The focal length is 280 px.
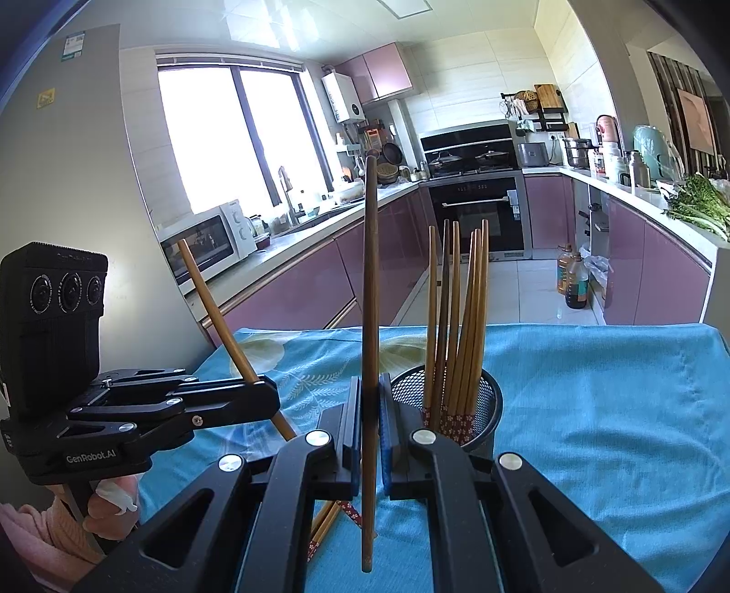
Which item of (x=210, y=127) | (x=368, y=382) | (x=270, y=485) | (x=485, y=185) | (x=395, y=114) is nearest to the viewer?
(x=270, y=485)

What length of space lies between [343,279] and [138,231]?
906mm

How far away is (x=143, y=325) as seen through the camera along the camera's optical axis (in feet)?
1.476

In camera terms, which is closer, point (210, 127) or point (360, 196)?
point (210, 127)

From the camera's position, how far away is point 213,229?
87.8cm

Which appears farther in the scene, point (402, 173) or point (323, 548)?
point (402, 173)

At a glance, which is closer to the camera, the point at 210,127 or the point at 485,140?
the point at 210,127

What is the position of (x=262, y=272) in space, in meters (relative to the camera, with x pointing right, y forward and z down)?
(-0.333, 0.855, -0.140)

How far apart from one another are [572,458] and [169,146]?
1636 millimetres

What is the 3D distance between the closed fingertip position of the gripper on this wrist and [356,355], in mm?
267

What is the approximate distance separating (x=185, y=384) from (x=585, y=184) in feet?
6.199

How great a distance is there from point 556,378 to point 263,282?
836 millimetres

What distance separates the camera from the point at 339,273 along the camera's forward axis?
4.024 feet

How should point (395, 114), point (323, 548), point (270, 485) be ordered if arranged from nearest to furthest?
1. point (270, 485)
2. point (323, 548)
3. point (395, 114)

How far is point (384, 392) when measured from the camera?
0.342ft

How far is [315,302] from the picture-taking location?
3.566ft

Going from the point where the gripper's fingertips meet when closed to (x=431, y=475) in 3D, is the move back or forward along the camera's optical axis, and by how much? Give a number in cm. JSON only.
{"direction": "back", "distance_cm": 6.5}

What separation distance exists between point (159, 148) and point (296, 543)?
1507 mm

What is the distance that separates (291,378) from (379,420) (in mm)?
331

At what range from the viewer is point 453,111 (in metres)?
2.054

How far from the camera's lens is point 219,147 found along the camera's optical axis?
1.289 m

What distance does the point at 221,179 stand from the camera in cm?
133.9

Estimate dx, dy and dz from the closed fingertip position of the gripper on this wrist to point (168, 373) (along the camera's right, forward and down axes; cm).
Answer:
(-12.0, 0.7, -0.2)

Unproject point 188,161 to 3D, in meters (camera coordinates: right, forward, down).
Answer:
(-0.964, 1.121, -0.840)

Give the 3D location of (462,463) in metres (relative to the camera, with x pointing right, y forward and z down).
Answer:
(0.026, 0.064, 0.039)

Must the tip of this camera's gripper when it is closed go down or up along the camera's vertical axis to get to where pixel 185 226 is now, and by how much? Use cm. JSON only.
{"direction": "up", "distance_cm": 34.4}

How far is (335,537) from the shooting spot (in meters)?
0.185
